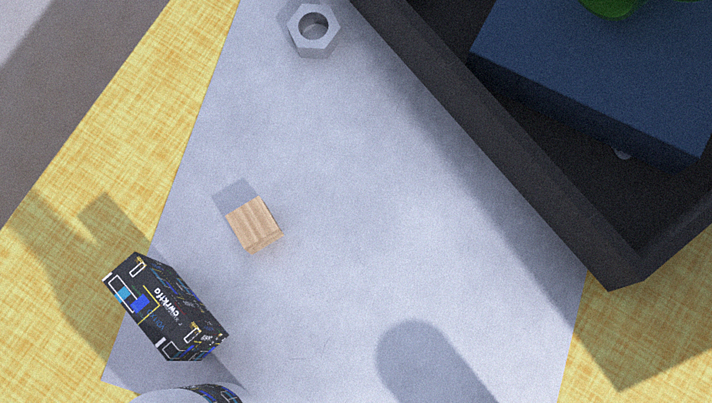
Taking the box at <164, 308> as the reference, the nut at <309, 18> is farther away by 0.120 m.
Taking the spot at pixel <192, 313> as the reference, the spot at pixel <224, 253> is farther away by 0.074 m.
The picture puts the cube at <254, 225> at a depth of 0.512 m.
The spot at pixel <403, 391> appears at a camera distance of 0.509 m.
